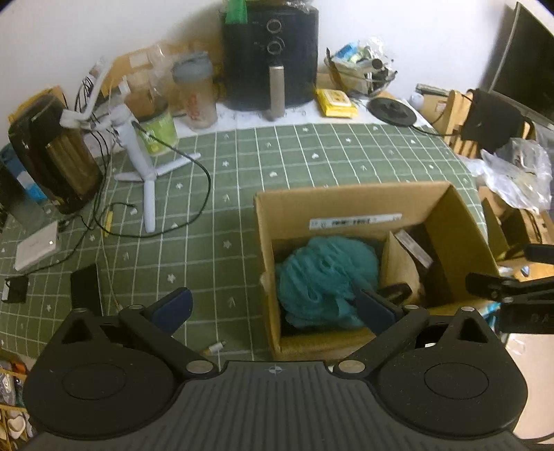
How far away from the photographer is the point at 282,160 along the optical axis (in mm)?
528

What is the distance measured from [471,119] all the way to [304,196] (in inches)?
28.29

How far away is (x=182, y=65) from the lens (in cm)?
44.1

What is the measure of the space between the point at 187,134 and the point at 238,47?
0.816ft

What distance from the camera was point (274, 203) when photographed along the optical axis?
0.276m

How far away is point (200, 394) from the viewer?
4.9 cm

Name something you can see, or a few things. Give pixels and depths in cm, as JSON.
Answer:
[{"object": "teal loofah", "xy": [325, 277], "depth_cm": 23.8}, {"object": "cardboard box", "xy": [350, 205], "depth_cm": 29.2}]

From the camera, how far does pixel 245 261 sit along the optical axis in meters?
0.406

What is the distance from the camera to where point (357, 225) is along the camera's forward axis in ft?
1.054

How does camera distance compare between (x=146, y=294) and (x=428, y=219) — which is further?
(x=146, y=294)

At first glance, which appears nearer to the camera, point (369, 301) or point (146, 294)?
point (369, 301)

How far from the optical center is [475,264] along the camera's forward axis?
0.243 m

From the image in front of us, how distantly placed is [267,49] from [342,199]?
42.0cm

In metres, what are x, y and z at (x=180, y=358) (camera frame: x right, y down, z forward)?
(-0.027, 0.036, 0.063)

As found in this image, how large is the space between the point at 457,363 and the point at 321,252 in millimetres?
206

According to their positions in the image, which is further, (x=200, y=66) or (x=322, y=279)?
(x=200, y=66)

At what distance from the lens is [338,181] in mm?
497

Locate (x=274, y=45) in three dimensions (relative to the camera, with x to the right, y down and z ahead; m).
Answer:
(-0.002, -0.415, 0.468)
